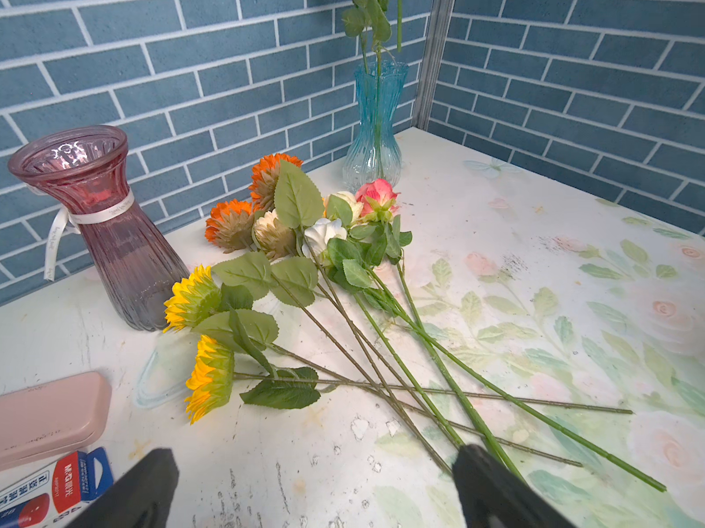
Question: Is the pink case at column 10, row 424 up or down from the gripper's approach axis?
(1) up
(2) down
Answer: (2)

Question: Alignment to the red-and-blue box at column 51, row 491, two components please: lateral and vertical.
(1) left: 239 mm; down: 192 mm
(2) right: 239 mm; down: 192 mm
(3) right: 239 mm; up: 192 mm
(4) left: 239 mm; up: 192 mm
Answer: (1)

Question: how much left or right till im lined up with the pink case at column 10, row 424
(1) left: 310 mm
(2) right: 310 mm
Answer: (1)

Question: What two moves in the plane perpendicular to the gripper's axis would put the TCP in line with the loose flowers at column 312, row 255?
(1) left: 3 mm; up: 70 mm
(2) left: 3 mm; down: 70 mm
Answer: (2)

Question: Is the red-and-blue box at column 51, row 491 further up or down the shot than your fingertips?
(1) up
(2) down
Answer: (2)

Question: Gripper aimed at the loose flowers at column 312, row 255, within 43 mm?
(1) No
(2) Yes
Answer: (1)

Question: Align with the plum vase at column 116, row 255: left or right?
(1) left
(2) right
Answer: (1)

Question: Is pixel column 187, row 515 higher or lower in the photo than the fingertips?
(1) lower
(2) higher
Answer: (1)

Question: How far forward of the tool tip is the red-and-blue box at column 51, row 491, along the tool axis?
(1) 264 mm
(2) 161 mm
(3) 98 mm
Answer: (3)

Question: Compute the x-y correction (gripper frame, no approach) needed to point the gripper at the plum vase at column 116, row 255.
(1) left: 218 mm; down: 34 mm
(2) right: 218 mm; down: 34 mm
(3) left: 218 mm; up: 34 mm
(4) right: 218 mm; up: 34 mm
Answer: (1)

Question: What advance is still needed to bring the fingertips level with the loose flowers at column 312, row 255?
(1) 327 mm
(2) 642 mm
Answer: (1)

